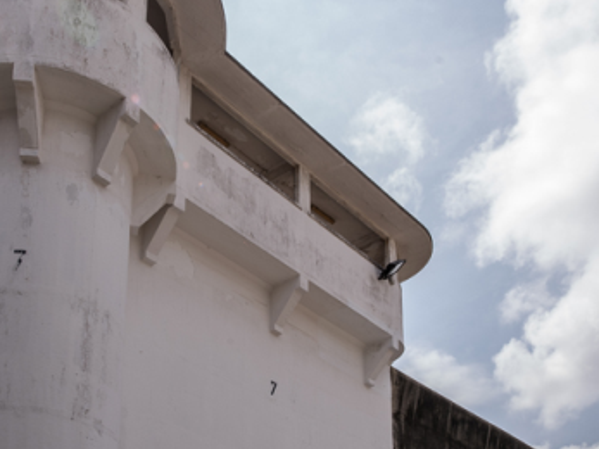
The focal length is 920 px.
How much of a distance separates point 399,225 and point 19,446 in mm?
10733

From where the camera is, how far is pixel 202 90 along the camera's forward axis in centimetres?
1541

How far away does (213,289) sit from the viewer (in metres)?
14.5

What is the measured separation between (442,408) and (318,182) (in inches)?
242

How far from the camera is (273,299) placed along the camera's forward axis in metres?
15.8

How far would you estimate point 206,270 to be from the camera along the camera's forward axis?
14497 mm

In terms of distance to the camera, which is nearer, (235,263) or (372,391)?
(235,263)

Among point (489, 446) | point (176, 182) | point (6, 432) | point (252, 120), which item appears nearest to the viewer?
point (6, 432)

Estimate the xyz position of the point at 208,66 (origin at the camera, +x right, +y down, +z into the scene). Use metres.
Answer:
(-1.50, -2.58, 14.86)

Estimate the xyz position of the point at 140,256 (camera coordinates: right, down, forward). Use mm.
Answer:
(-2298, 460, 13210)

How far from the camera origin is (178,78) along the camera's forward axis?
14231mm

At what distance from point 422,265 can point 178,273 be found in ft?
25.8

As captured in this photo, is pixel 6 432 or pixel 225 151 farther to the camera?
pixel 225 151

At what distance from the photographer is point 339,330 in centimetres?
1744

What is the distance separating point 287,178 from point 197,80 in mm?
2983

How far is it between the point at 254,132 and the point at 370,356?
5.04 metres

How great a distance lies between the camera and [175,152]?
507 inches

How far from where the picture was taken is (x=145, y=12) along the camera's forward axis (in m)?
12.9

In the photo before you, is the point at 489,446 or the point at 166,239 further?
the point at 489,446

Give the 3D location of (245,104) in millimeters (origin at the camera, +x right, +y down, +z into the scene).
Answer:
(-930, -2085, 15824)

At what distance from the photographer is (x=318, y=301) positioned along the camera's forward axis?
16469 millimetres

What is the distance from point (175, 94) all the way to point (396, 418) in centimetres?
858

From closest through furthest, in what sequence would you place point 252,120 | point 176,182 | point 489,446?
point 176,182, point 252,120, point 489,446
